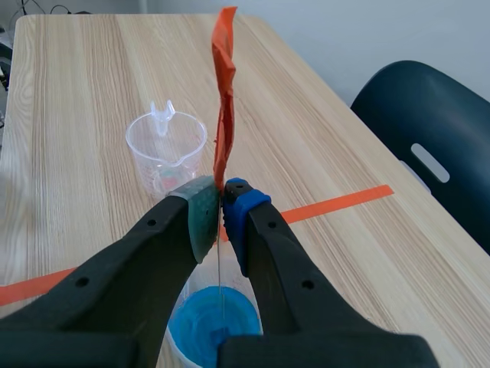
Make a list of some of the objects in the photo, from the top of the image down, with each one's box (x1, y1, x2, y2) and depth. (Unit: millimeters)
- dark blue plastic chair: [351, 61, 490, 253]; 658 mm
- clear plastic measuring cup: [126, 100, 207, 199]; 411 mm
- orange tape strip: [0, 185, 394, 306]; 299 mm
- cup with blue liquid: [167, 242, 262, 367]; 298 mm

